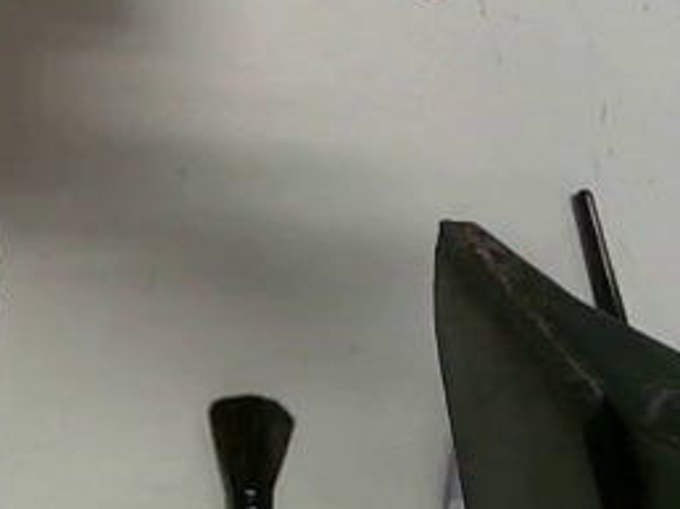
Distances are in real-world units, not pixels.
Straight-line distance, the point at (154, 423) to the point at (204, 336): 1.8 inches.
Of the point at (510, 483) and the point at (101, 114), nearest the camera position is the point at (510, 483).
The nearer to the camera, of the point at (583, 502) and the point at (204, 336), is the point at (583, 502).
